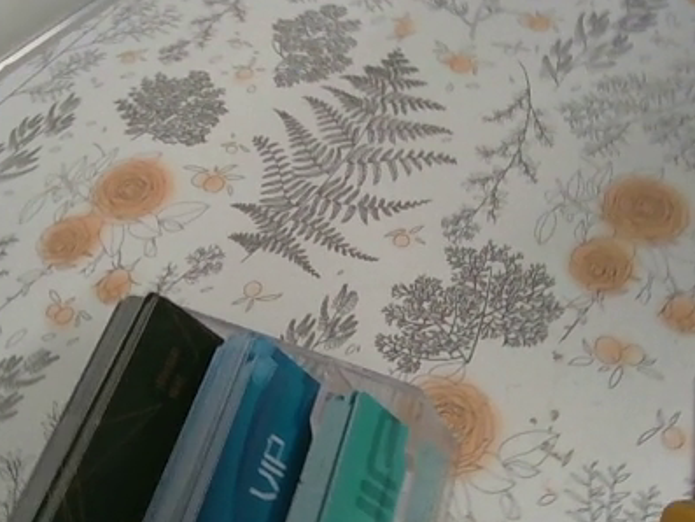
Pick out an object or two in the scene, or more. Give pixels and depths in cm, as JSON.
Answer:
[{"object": "credit cards", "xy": [259, 521], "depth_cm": 21.6}]

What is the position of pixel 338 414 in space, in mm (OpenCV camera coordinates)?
(-3, 51, 229)

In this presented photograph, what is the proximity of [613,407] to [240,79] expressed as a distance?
257 mm

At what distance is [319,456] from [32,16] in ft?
1.27

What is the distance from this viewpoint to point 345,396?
23.2cm

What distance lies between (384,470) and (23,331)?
0.18m

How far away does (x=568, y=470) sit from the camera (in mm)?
269

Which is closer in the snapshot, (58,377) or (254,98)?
(58,377)

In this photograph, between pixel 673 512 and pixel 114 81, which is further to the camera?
pixel 114 81

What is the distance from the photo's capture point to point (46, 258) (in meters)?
0.33

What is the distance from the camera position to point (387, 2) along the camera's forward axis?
426 mm

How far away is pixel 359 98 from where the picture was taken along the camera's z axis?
38.2cm

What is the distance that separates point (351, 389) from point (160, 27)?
287 millimetres

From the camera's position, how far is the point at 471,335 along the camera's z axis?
0.30 meters

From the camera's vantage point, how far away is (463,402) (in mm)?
285

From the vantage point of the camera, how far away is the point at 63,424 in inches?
7.90

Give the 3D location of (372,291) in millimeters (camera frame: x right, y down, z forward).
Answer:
(11, 14, 314)

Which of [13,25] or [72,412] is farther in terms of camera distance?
[13,25]
